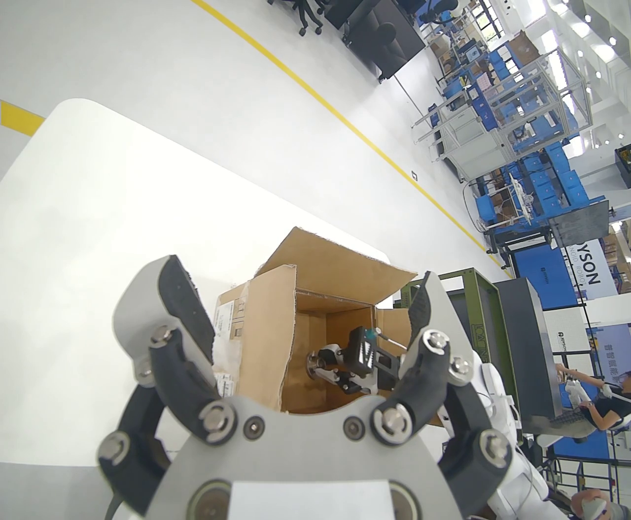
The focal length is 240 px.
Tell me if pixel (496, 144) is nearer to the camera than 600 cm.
Yes.
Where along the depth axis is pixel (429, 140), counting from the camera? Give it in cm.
381.8 cm from the camera.
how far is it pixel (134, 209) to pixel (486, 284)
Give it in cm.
Best guess: 141.9 cm.
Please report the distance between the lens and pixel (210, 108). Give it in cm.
The camera is 131.6 cm from pixel (210, 108).
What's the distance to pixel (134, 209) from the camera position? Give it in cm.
42.8 cm, roughly.
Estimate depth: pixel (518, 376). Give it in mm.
The depth is 1157 mm.
